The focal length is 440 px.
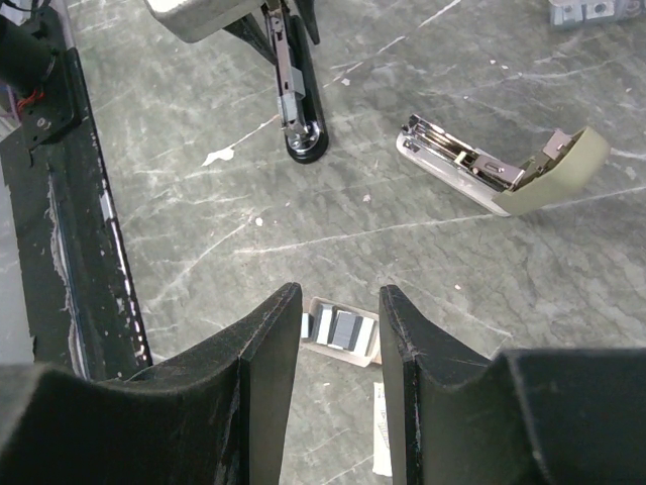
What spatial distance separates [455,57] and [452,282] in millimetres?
184

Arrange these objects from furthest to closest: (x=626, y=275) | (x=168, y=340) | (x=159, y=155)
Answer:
(x=159, y=155)
(x=168, y=340)
(x=626, y=275)

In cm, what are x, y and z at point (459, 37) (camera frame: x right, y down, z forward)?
(11.2, -16.7, 34.8)

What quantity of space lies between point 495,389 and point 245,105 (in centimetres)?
41.4

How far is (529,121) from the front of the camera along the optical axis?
308 millimetres

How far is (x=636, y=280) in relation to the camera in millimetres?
257

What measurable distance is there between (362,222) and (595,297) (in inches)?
6.58

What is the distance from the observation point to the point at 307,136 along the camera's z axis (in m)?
0.366

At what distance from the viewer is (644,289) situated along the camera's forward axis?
0.254m

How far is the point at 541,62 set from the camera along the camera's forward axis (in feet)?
1.039

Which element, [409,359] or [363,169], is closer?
[409,359]

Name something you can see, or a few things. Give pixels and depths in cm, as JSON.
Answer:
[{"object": "staples", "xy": [339, 331], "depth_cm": 31.2}, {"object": "black mounting rail", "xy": [72, 263], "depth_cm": 44.3}]

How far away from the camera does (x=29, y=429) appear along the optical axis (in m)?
0.034

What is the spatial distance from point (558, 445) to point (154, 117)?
489 mm

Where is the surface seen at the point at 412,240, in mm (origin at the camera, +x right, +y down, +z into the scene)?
(66, -1, 319)

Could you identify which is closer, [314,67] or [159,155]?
[314,67]

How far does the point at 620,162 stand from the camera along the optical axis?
0.278 metres

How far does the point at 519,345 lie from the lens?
0.897ft
